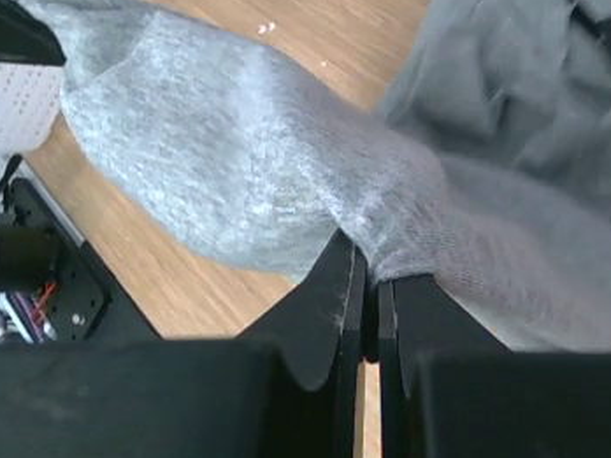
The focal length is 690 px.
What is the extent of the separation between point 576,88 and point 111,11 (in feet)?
0.877

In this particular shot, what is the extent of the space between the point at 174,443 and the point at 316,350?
0.161 ft

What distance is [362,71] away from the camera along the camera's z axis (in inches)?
19.31

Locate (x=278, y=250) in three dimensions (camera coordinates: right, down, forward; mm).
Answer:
(-6, 5, 165)

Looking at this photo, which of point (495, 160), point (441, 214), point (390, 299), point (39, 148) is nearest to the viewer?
point (390, 299)

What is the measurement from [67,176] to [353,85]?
343 mm

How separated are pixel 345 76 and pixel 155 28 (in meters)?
0.291

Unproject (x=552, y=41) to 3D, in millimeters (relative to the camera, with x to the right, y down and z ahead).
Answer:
(147, -111, 388)

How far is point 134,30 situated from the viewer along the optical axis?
0.227 metres

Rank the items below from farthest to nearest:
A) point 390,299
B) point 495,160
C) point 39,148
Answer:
point 39,148 > point 495,160 > point 390,299

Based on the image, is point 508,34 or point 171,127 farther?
point 508,34

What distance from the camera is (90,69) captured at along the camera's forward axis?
9.01 inches

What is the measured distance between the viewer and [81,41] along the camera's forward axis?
0.231m

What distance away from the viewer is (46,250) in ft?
2.219

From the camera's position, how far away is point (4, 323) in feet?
2.440

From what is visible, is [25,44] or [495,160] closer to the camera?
[25,44]

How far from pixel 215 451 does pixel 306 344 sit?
0.050 metres

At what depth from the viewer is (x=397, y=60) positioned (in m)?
0.471

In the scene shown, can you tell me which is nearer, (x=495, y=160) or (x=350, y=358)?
(x=350, y=358)

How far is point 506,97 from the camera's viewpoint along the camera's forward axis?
40.0 centimetres

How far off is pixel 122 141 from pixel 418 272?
0.421ft

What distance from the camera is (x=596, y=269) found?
0.336m

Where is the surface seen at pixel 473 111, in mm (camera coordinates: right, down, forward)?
(103, -72, 410)
